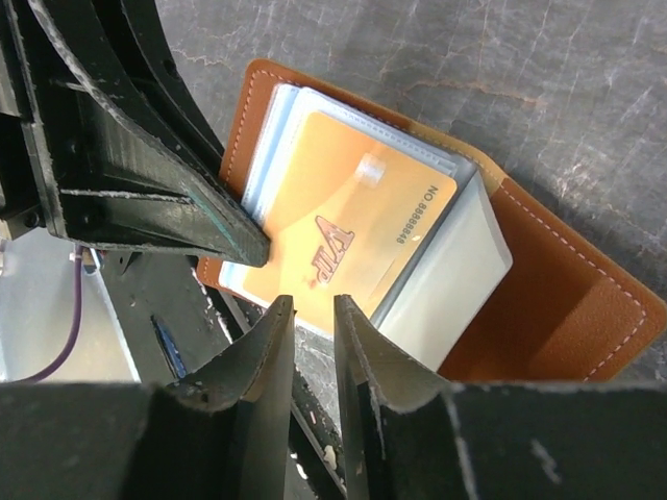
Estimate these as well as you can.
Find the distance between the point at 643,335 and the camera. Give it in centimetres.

12.4 centimetres

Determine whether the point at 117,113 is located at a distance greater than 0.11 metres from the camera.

yes

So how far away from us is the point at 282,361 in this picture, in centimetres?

10.0 centimetres

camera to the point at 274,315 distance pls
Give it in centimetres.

12.0 centimetres

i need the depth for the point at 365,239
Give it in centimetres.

16.4 centimetres

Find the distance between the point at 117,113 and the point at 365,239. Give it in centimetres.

9.5 centimetres

